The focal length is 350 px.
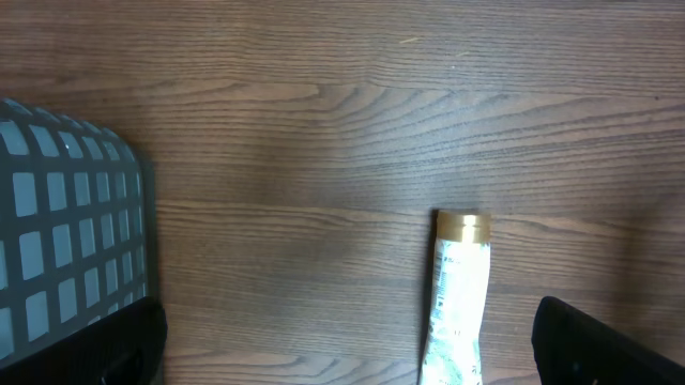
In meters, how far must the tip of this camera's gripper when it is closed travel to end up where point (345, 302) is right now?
0.288

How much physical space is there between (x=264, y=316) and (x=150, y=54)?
0.302 m

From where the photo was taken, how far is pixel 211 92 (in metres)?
0.359

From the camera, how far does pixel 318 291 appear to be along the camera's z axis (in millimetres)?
371

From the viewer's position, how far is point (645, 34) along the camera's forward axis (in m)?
0.337

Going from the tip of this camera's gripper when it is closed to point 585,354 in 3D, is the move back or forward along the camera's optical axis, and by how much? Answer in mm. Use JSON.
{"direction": "back", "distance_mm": 25}

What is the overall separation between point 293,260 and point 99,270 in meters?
0.172

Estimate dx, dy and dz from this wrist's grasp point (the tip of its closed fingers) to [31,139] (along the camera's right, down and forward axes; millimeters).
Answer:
(-191, -67, 116)

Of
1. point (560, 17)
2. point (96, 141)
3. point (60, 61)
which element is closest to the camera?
point (96, 141)

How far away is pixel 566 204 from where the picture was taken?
1.158ft

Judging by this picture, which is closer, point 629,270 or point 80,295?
point 80,295

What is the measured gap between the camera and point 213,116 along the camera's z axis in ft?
1.185

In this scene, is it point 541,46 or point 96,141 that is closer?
point 96,141

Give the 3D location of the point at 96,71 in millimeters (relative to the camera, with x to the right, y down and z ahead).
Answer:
(-261, -129, 363)

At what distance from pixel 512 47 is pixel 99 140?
0.389 meters

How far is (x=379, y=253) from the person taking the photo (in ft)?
1.198

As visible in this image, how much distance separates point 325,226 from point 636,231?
31.8 cm

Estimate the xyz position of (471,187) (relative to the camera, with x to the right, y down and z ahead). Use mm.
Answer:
(130, -6, 356)

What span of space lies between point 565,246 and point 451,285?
0.465ft

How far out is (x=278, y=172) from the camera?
36.3cm

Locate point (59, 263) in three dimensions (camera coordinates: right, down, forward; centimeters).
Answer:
(-18.6, 4.6, 22.5)

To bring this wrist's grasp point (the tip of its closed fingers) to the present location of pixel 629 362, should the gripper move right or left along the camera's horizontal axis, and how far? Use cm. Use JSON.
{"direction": "right", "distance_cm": 5.3}

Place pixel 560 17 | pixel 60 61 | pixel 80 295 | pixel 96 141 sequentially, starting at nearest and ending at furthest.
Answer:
1. pixel 80 295
2. pixel 96 141
3. pixel 560 17
4. pixel 60 61

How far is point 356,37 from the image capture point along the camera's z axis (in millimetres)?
349

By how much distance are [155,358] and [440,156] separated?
12.33 inches

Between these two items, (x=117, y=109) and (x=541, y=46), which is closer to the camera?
(x=541, y=46)

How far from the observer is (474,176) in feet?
1.164
